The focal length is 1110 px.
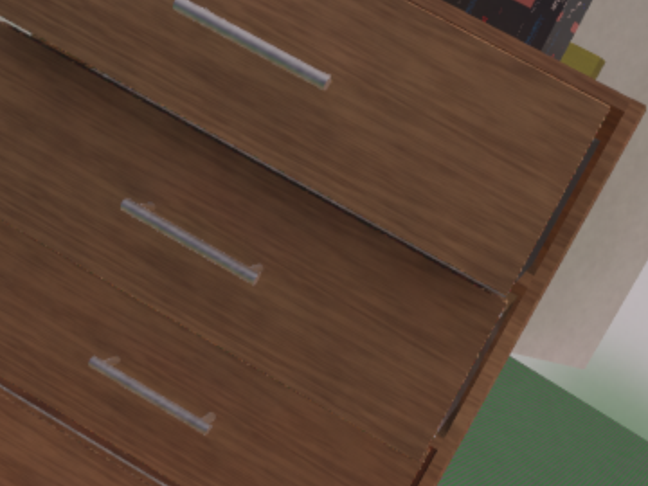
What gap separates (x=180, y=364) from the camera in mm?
1024

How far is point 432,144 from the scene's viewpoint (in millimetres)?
798

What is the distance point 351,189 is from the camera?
0.818m

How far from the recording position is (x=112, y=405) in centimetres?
104.8

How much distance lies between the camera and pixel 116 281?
94.6cm

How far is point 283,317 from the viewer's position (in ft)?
2.976

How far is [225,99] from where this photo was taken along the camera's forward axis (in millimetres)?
839

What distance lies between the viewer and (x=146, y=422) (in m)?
1.039

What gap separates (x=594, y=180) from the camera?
914mm
